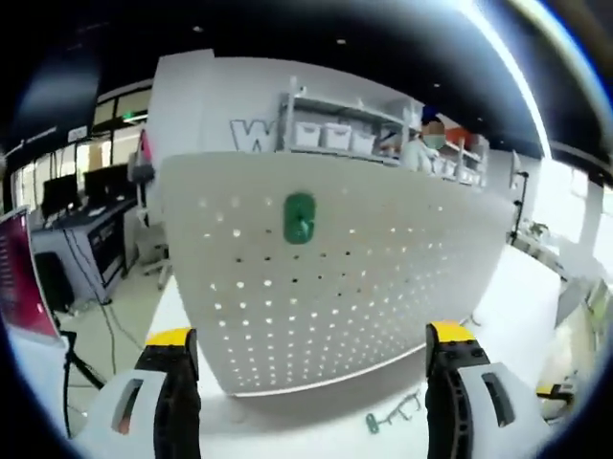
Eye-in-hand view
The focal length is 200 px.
Query: What's the depth to the white perforated mounting plate at (364, 287)?
Result: ~22.7 centimetres
Query: Okay, how far behind point (264, 183) does point (281, 243) sit?
Result: ~2.4 centimetres
Query: Between point (382, 324) and point (261, 166), which is at greater depth?
Result: point (382, 324)
Query: What is the depth value of point (368, 123)?
Result: ~255.8 centimetres
